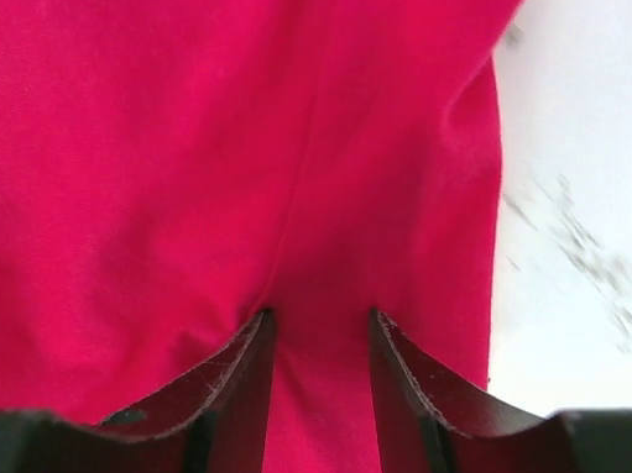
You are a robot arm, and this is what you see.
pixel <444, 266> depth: 14.0 cm
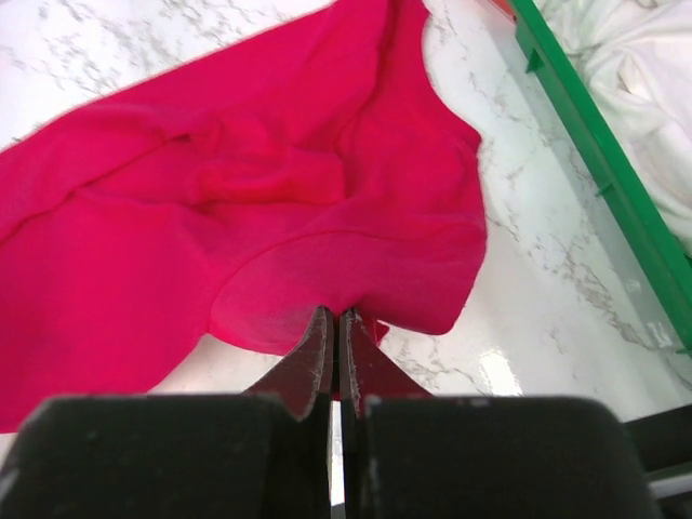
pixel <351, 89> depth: 39.1 cm
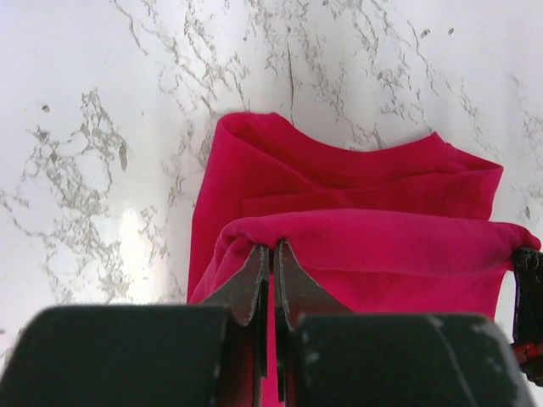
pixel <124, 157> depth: 25.2 cm
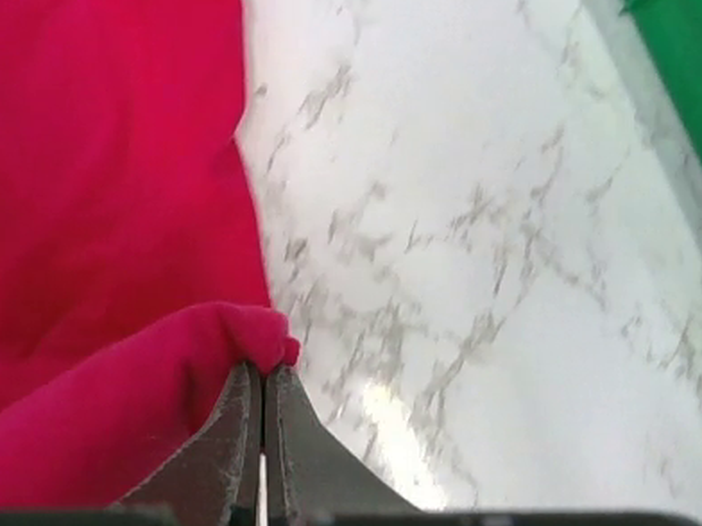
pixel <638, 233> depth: 35.7 cm
